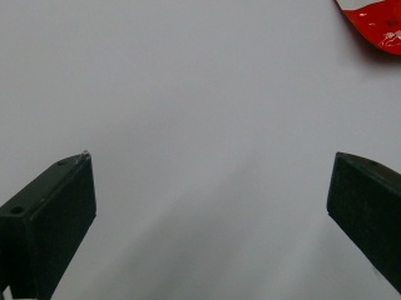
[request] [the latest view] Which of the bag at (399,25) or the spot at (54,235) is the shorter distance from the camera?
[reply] the spot at (54,235)
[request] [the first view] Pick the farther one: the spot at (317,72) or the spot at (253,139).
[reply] the spot at (317,72)
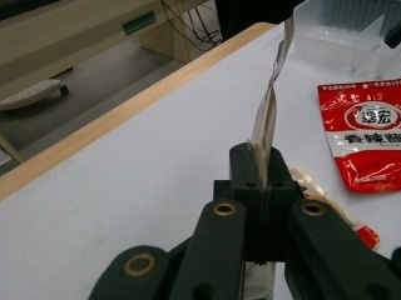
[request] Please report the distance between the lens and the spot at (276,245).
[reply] 82 millimeters
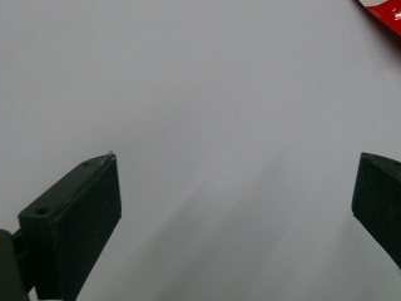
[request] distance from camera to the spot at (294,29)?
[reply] 202 millimeters
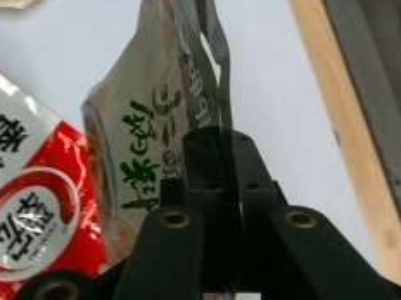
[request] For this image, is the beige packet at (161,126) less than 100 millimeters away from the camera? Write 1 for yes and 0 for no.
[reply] 0
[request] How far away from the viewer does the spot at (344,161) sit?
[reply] 479 millimeters
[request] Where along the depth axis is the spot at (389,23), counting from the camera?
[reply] 1658 millimeters
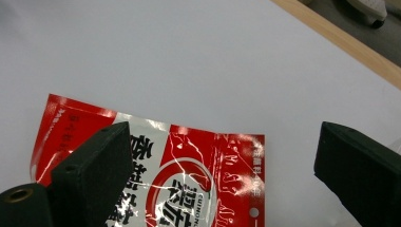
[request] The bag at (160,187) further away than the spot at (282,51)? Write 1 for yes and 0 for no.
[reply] 0
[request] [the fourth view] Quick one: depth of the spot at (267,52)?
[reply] 420 millimeters
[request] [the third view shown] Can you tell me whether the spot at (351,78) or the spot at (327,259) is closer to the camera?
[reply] the spot at (327,259)
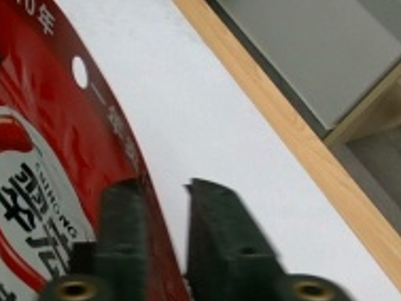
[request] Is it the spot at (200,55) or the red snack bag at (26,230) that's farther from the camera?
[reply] the spot at (200,55)
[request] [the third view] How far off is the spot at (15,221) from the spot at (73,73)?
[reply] 108 millimeters
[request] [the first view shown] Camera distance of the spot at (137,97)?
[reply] 187 millimeters
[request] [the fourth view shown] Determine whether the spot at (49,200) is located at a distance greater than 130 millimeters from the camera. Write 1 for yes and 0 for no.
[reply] 1
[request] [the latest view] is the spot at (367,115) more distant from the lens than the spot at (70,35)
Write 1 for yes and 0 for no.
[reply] 1
